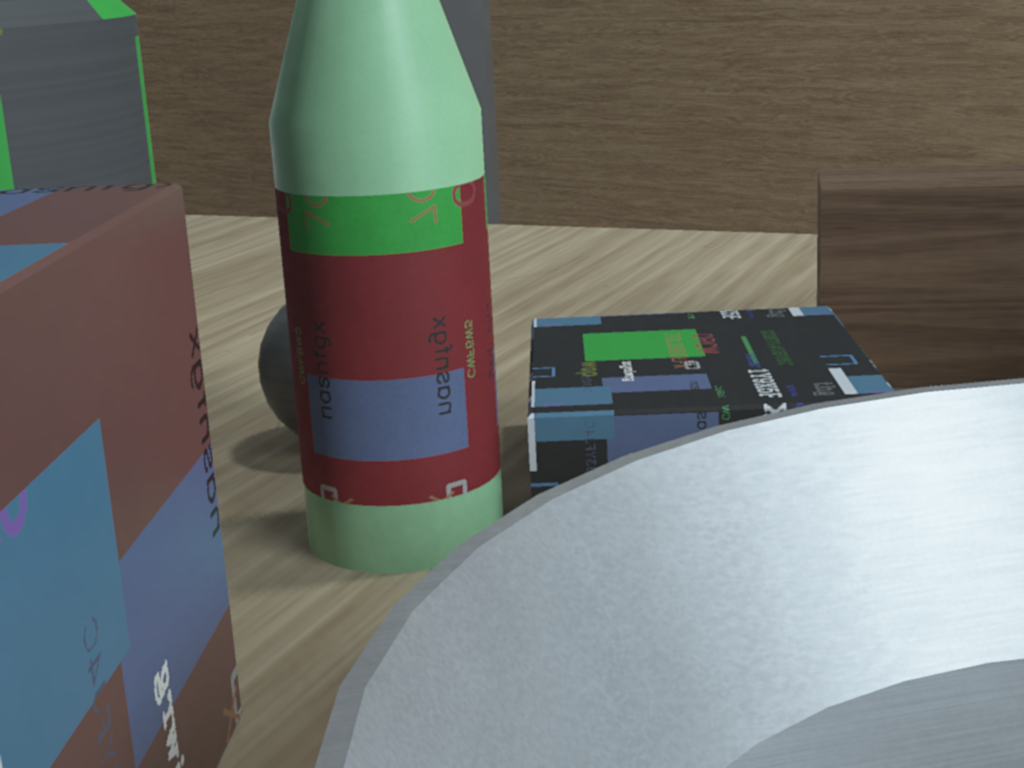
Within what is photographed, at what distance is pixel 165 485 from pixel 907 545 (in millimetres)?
124

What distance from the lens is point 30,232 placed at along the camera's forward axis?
0.622ft

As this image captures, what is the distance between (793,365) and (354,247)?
0.108m

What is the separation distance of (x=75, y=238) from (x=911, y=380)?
0.283 meters

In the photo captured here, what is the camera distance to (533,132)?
4.208 m

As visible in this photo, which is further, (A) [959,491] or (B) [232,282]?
(B) [232,282]

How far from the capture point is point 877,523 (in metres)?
0.251

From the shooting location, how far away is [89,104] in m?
0.254

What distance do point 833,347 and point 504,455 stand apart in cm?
8.7

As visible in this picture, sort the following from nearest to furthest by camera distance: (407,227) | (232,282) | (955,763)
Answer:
(955,763) → (407,227) → (232,282)

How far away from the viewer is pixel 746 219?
3850mm

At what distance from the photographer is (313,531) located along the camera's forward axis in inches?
12.50

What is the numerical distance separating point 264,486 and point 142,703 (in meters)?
0.163

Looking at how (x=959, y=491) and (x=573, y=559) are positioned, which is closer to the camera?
(x=573, y=559)

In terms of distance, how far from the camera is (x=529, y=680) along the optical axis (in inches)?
7.83

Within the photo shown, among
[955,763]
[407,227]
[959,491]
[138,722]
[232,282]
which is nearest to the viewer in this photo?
[138,722]

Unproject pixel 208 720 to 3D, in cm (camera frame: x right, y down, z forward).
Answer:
(-4.8, 5.3, 23.2)

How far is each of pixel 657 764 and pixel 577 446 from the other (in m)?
0.108

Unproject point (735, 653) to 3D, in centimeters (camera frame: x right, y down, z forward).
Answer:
(3.5, 4.2, 23.2)

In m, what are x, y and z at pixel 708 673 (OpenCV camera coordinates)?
(0.030, 0.045, 0.227)

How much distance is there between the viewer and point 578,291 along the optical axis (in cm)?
54.8

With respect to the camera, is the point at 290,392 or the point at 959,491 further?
the point at 290,392

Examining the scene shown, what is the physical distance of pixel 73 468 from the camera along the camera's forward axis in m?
0.178
